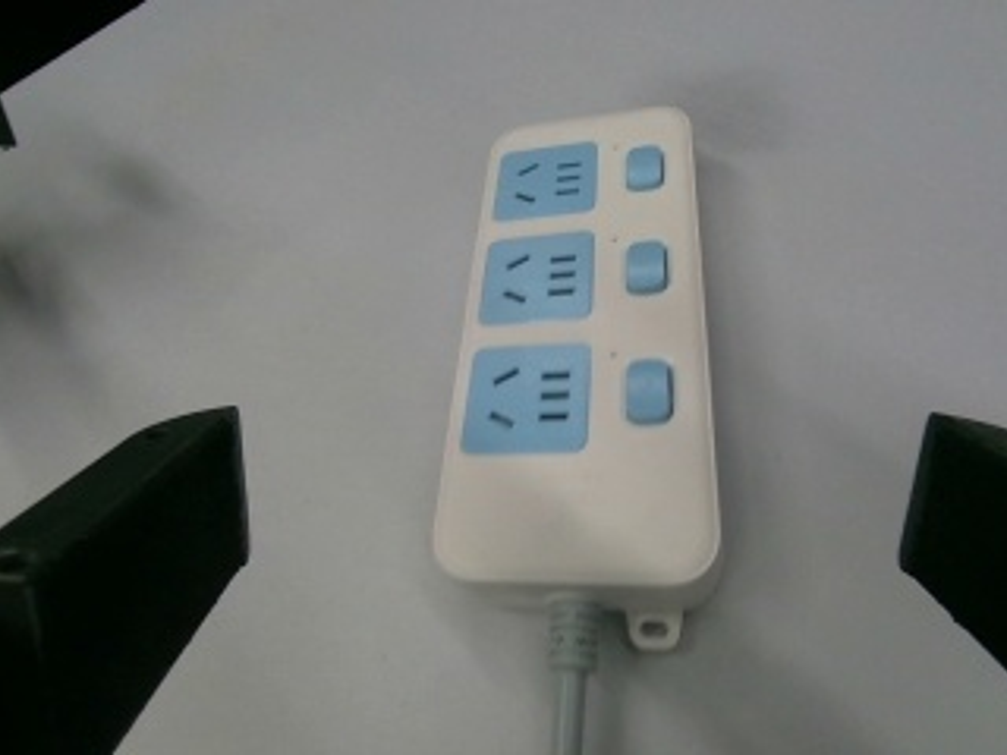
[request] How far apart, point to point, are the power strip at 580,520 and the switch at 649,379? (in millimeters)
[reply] 42 mm
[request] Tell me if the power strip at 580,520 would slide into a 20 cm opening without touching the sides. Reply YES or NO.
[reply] YES
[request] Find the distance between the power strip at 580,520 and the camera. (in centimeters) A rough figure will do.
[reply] 17 cm
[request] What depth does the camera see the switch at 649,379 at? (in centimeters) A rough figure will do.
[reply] 18 cm
